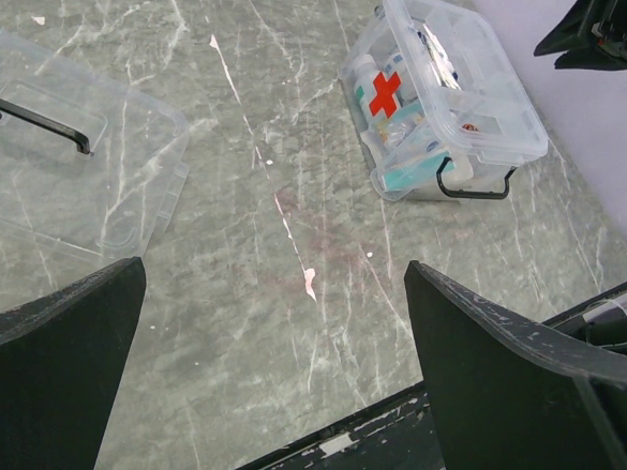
To measure how far the medicine kit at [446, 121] is from the gripper, holding the tape's zero end at the gripper, which way would the tape run as seen from the camera, left or right?
Answer: right
As the wrist camera sees it, which direction, right or left, takes the gripper away from contact with the red cross?
Answer: left
If the camera pans steadily, which direction, left or right, makes the medicine kit drop out of view soonest?
Answer: left
Were the red cross moved across to the gripper's other side, would it appear left of the gripper in the image?
Answer: yes
